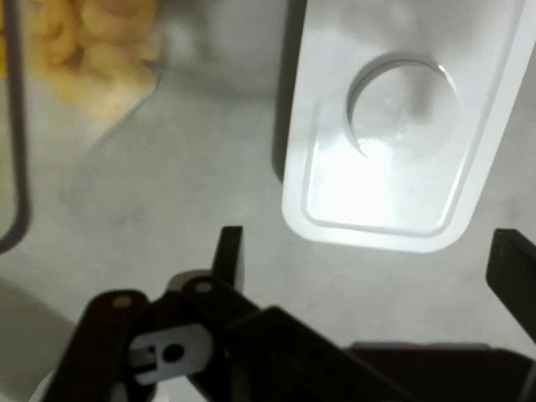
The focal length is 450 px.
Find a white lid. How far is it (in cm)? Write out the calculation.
Location: (418, 39)
Edges: (295, 86), (509, 114)
Span in the image = √((509 - 295)² + (114 - 86)²) = 216 px
Actual span ≈ 12.3 cm
Distance = focal length · actual span / span in the image = 450 · 12.3 / 216 = 25.6 cm
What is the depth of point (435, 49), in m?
0.243
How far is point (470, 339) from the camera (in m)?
0.340
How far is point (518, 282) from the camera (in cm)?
14.1
